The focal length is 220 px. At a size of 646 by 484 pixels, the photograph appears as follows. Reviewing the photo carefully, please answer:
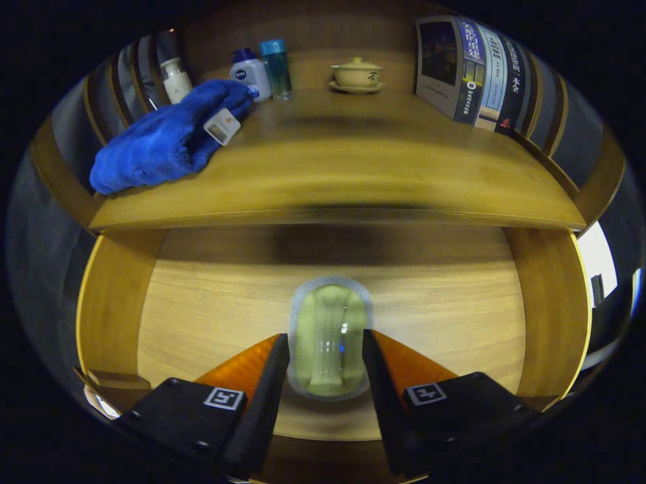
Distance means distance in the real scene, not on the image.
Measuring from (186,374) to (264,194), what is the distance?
0.814ft

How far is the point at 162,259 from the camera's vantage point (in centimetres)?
26.7

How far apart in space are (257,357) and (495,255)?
0.30 m

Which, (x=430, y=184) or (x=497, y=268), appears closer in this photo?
(x=430, y=184)

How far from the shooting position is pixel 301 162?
158 millimetres

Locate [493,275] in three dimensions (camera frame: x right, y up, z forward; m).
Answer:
(0.217, -0.046, 0.215)

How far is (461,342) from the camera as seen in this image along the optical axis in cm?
17.7

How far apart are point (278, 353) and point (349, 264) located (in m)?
0.15

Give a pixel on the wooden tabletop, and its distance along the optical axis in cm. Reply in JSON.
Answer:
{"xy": [359, 175], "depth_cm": 14.4}

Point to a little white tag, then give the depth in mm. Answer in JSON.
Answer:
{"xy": [223, 126], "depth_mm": 183}

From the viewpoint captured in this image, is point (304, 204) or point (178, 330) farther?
point (178, 330)

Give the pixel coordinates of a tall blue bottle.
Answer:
(278, 68)

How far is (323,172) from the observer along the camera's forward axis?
0.487ft

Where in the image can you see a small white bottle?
(176,78)

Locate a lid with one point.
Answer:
(357, 64)

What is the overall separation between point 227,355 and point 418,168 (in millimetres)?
273

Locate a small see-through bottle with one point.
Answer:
(328, 339)

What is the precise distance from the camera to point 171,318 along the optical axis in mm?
216

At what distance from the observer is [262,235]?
0.27 m

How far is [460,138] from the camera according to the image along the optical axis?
0.590 feet

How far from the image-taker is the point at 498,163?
6.06 inches

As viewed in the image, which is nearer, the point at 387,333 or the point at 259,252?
the point at 387,333

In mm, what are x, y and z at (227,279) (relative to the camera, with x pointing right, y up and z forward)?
(-115, -50, 244)
